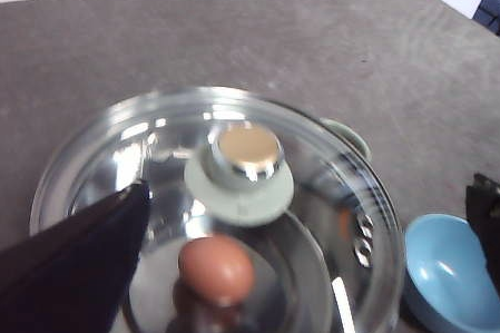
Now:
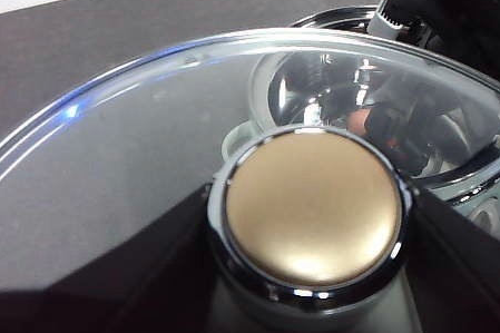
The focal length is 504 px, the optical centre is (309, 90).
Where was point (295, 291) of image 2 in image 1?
moved
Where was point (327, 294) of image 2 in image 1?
moved
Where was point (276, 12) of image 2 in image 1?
[68, 75]
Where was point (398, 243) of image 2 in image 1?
moved
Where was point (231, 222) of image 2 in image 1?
moved
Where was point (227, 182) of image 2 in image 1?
moved
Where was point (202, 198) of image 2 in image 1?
on the gripper
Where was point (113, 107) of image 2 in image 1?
out of view
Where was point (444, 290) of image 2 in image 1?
on the gripper
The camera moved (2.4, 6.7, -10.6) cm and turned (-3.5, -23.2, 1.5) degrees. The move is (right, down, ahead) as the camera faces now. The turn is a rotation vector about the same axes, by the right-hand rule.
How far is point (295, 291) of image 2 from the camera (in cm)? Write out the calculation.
Same point in image 1: it moved, so can't triangulate
Depth ≈ 8.7 cm
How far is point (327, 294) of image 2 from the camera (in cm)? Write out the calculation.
Same point in image 1: it moved, so can't triangulate
Depth ≈ 8.7 cm
